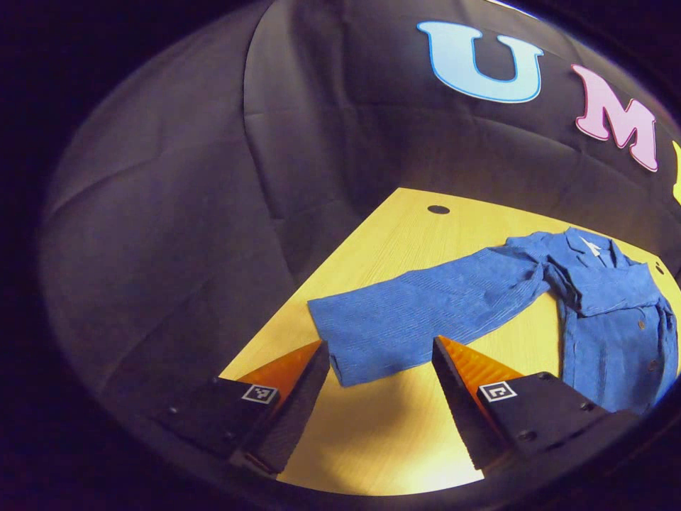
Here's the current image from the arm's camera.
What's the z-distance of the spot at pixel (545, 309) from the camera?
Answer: 20.8 cm
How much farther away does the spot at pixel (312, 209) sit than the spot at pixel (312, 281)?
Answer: 37.6 cm
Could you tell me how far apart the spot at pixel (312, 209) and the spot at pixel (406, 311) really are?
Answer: 53.0 cm
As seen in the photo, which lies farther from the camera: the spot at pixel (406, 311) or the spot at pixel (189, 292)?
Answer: the spot at pixel (189, 292)
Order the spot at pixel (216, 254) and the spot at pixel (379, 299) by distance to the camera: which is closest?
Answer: the spot at pixel (379, 299)
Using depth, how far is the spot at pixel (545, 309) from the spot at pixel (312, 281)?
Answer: 34.0 cm
